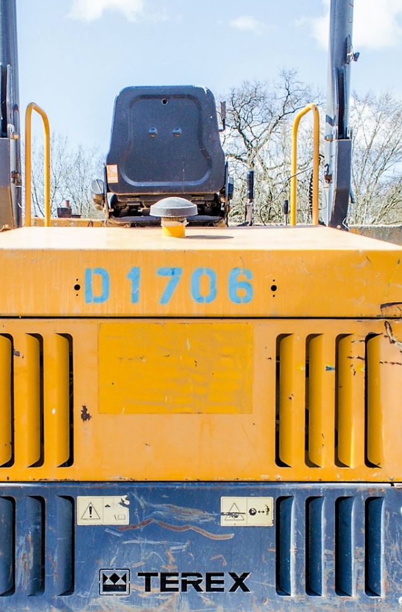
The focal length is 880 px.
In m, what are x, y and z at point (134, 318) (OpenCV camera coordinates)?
(-0.21, 0.04, 2.80)

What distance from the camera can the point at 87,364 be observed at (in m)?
2.79

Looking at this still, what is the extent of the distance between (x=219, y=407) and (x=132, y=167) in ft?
7.94

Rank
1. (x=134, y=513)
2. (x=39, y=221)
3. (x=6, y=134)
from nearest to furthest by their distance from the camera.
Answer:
(x=134, y=513) < (x=6, y=134) < (x=39, y=221)

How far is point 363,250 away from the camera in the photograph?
2.85 m

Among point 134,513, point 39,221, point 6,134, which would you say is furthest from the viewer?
point 39,221

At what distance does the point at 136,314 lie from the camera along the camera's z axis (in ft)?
9.17

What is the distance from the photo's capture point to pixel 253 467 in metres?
2.83

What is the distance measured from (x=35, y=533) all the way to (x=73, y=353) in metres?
0.60

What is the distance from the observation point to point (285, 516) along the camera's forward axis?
2858 millimetres

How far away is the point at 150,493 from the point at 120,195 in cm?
242

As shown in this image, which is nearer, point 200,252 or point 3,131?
point 200,252

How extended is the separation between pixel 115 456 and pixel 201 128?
8.67 ft

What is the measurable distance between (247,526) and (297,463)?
0.86ft

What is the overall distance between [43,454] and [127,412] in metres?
0.31

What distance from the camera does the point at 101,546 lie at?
9.24 feet

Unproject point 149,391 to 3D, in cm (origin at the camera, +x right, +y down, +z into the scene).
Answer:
(-16, 27, 280)

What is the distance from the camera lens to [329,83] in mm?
3997

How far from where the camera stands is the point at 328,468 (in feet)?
9.34

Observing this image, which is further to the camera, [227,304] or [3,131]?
[3,131]

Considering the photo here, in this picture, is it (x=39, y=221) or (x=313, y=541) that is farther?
(x=39, y=221)

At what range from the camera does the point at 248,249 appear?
286 centimetres

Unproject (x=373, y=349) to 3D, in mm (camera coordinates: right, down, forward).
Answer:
(553, 140, 2861)
